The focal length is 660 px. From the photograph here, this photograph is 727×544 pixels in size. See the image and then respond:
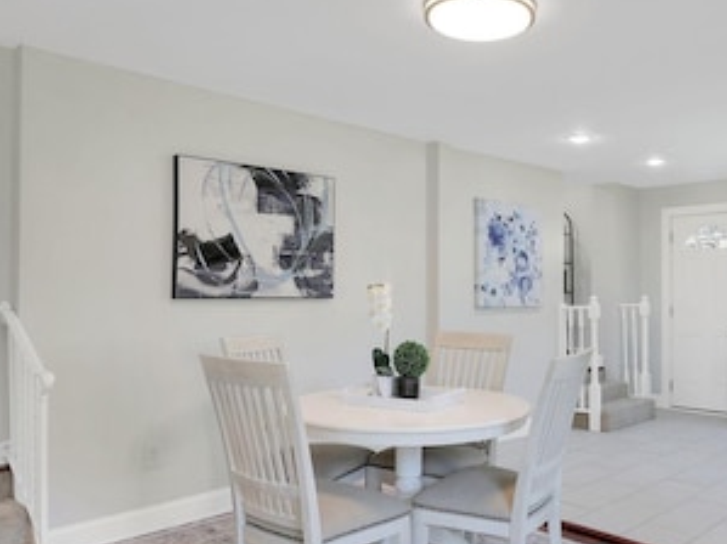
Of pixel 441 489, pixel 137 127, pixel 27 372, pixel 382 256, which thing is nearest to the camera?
pixel 441 489

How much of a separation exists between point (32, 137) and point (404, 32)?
1752 mm

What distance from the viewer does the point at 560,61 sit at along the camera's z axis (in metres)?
3.11

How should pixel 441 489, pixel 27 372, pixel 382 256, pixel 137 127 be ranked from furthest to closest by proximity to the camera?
1. pixel 382 256
2. pixel 137 127
3. pixel 27 372
4. pixel 441 489

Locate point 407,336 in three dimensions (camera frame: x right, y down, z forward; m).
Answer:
(0.35, 0.46, 4.71)

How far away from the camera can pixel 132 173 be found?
3.61 m

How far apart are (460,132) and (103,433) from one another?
282 cm

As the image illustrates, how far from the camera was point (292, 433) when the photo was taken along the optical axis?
2233 mm

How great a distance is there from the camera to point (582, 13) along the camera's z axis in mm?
2552

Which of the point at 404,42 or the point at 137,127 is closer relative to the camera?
the point at 404,42

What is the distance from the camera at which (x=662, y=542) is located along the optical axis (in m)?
3.00

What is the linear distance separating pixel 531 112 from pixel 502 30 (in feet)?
5.28

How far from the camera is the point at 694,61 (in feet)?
9.74

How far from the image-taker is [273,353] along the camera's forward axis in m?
3.57

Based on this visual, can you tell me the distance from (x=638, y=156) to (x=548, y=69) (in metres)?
2.32

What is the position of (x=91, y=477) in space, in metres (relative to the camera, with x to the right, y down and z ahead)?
(-1.25, 0.99, 3.43)

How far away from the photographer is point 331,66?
338 cm

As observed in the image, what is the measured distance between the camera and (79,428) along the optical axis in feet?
11.2

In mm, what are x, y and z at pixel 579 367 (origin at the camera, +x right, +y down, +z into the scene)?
(849, 374, 2448)

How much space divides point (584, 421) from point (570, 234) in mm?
2315

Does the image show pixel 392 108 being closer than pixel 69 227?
No

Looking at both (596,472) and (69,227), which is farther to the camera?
(596,472)

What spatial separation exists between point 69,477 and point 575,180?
198 inches
